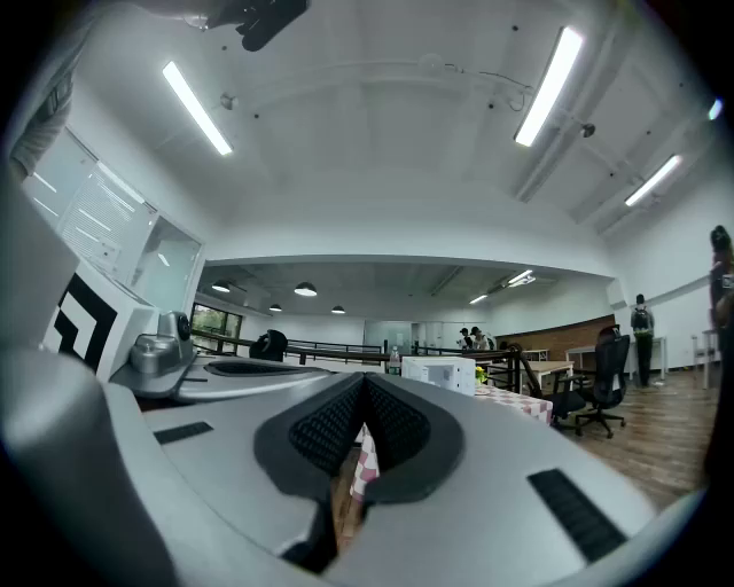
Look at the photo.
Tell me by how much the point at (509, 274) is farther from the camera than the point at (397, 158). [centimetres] 233 cm
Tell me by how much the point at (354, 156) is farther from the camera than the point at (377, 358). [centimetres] 71 cm
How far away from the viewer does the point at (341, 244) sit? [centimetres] 215 cm
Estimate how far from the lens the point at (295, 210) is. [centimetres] 236 cm
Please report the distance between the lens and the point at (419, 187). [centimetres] 233 cm
